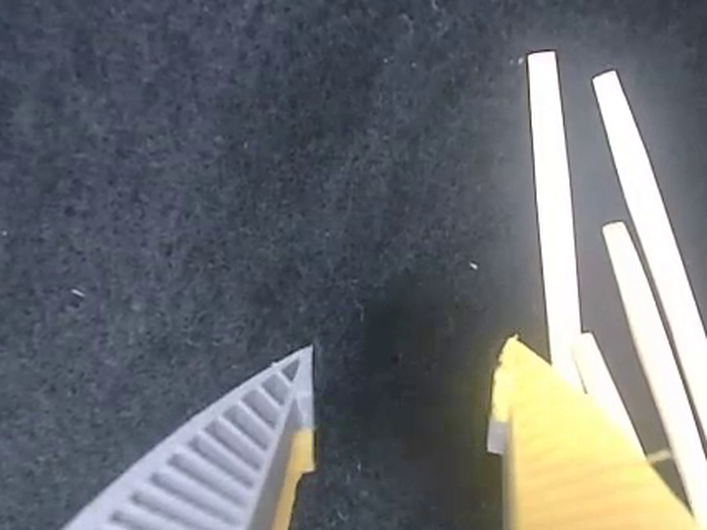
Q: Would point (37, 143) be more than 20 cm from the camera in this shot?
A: no
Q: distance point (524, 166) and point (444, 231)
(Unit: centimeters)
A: 1.8
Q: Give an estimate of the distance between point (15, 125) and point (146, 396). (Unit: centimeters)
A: 5.2
